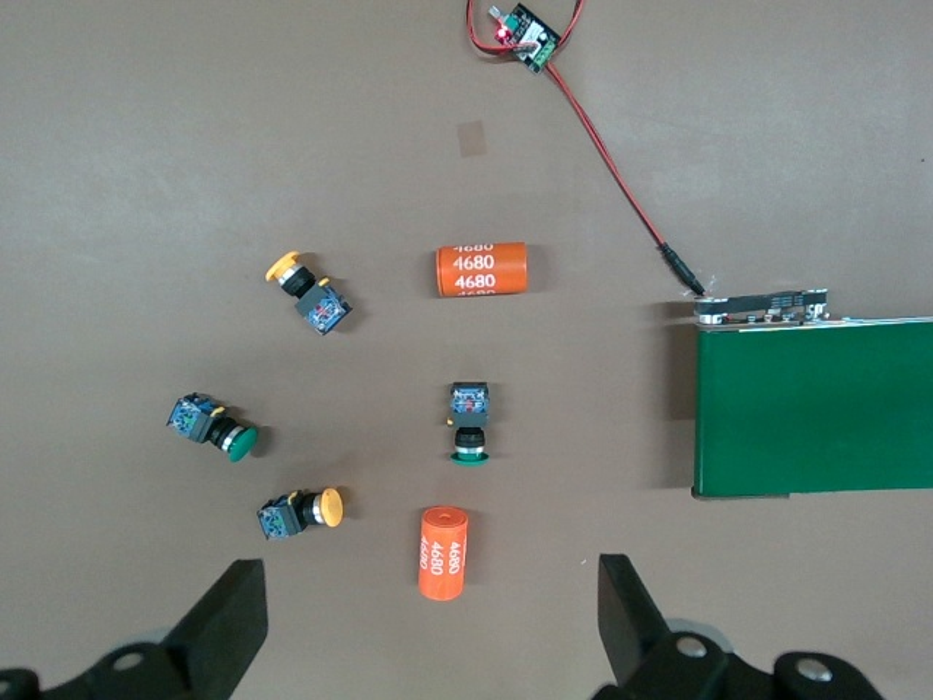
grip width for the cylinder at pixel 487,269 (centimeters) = 4.5
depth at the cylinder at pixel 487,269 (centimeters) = 49.5
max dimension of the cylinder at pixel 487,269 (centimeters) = 7.8
